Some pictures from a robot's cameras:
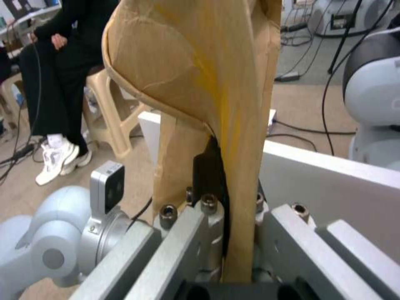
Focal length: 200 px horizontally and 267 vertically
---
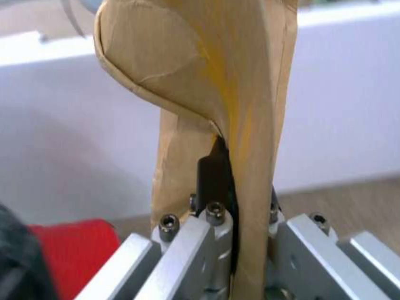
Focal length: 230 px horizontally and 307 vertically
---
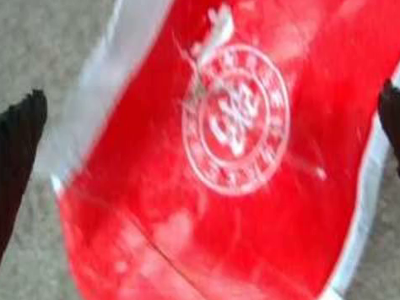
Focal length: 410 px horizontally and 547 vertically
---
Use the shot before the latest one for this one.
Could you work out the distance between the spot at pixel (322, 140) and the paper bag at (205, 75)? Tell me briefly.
roughly 0.474 m
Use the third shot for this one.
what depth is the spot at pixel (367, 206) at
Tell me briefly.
Around 0.152 m.
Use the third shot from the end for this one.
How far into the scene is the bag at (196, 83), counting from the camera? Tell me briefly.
Its depth is about 0.106 m.
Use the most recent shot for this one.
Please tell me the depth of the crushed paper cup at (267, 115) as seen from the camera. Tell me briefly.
Roughly 0.162 m.
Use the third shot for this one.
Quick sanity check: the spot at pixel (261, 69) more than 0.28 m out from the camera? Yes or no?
No
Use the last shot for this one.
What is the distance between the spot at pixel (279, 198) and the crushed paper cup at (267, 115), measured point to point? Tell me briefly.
roughly 0.024 m
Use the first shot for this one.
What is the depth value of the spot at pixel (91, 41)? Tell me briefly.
1.113 m from the camera.
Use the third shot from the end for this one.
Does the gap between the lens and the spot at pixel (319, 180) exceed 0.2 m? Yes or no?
Yes
